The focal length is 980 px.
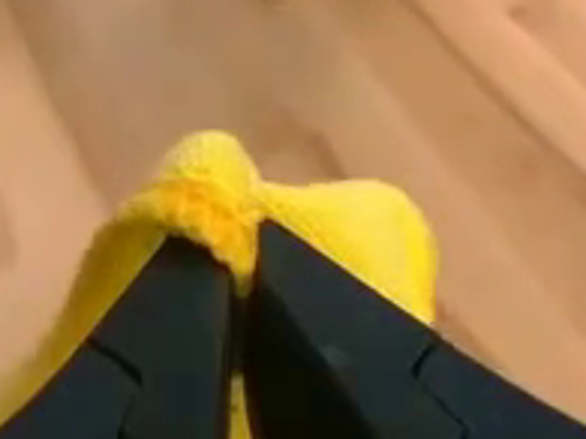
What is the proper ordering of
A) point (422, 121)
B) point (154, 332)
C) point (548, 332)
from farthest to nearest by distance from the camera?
point (422, 121), point (548, 332), point (154, 332)

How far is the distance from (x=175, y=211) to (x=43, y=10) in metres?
0.562

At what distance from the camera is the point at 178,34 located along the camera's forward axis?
23.74 inches

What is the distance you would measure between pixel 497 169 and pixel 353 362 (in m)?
0.468

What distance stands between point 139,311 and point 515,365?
0.418m

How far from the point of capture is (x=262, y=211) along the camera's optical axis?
110 mm

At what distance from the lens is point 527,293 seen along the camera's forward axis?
0.496m

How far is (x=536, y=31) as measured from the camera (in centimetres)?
57.0

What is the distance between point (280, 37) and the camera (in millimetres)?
593

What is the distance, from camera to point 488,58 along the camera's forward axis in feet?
1.856

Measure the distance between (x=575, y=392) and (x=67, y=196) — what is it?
281mm

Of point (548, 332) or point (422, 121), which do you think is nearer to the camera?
point (548, 332)

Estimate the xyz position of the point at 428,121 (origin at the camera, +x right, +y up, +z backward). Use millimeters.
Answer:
(73, 55, -551)

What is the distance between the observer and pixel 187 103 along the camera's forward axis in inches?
22.73

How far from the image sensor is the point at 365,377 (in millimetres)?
73

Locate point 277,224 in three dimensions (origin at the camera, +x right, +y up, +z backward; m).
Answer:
(-0.002, 0.000, -0.104)

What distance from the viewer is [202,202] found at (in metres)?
0.105

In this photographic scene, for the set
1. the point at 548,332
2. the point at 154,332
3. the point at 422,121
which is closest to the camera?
the point at 154,332

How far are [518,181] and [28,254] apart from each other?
10.45 inches

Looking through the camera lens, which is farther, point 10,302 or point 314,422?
point 10,302

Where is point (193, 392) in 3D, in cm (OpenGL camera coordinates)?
(-0.7, -1.2, -6.9)
